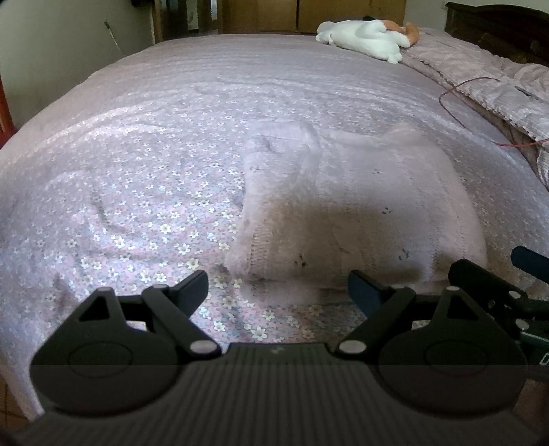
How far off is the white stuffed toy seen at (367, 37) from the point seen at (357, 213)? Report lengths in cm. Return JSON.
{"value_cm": 105.8}
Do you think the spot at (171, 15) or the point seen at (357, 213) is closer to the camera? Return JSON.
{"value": "point seen at (357, 213)"}
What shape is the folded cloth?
It is roughly rectangular with rounded corners.
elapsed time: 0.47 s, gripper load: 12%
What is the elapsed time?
The elapsed time is 0.47 s.
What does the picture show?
A black gripper is in front of a pale folded cloth lying on a bed with a small-patterned cover.
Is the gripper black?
Yes, it's black.
